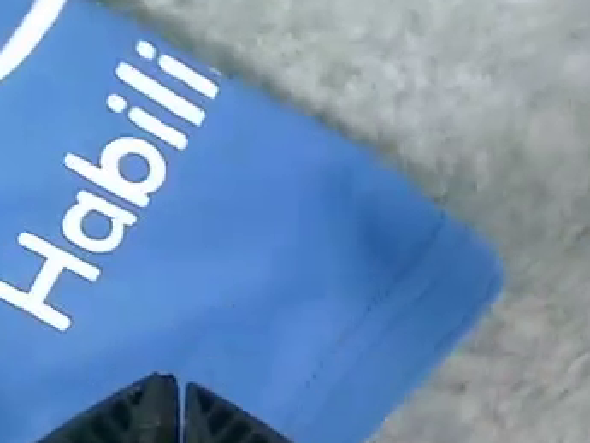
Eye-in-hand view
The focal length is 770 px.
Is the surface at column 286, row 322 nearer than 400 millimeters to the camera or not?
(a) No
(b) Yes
(b) Yes

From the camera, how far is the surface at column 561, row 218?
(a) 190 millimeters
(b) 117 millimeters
(a) 190 millimeters

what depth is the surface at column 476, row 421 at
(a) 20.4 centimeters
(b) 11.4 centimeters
(a) 20.4 centimeters

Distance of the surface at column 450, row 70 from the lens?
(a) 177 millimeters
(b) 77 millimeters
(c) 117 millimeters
(a) 177 millimeters

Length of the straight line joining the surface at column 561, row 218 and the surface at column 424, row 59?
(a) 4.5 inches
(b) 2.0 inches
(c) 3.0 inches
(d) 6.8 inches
(b) 2.0 inches

